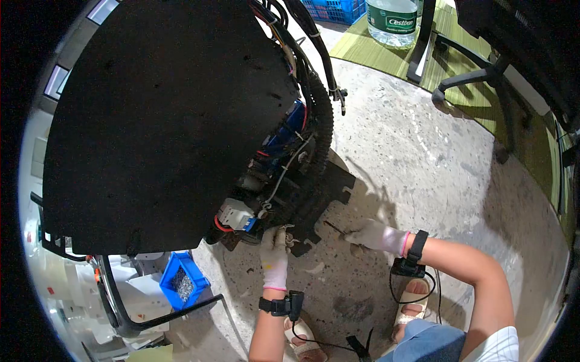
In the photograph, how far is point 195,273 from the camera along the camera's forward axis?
2.098ft

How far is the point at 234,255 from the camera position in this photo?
24.72 inches

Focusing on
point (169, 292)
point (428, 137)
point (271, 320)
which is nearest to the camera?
point (271, 320)

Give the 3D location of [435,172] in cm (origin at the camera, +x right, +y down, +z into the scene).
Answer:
(42.2, -5.9, 48.8)

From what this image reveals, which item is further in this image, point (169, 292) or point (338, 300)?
point (169, 292)

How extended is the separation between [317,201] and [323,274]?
0.815 feet

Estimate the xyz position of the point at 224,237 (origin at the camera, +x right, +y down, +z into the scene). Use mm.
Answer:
(-192, 113, 417)

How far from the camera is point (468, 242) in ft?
1.382

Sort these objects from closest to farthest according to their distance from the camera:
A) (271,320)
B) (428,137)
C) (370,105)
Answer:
(271,320) → (428,137) → (370,105)

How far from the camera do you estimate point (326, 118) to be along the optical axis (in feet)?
1.266

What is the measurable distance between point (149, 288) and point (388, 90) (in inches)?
54.07

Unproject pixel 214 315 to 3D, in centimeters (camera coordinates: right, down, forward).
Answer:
(-39.1, 55.2, 61.8)

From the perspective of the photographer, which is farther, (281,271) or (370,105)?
(370,105)

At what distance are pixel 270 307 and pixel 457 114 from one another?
2.782 ft

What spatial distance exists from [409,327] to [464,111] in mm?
742

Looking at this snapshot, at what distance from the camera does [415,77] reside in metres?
0.521

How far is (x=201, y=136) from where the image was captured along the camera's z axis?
0.337 m

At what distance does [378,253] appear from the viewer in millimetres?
502

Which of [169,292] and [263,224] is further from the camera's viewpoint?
[169,292]

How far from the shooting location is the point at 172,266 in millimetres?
653

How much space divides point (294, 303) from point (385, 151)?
496 millimetres

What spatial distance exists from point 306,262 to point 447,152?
0.595m

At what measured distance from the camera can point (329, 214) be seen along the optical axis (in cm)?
56.2
